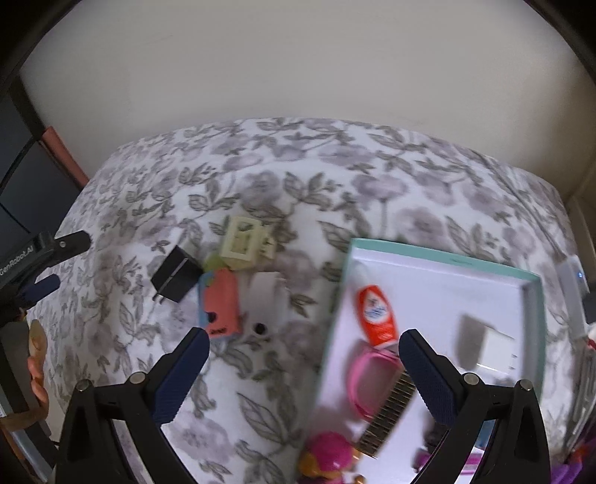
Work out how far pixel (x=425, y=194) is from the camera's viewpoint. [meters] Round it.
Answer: Somewhere near 0.25 meters.
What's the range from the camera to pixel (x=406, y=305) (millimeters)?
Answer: 192 millimeters from the camera.
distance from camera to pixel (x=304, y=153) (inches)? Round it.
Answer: 12 inches or so.
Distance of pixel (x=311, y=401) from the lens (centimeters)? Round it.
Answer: It's about 17 centimeters away.
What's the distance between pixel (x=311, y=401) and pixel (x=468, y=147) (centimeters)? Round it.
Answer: The distance is about 44 centimeters.
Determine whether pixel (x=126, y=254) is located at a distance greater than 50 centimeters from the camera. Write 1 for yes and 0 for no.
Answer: 0
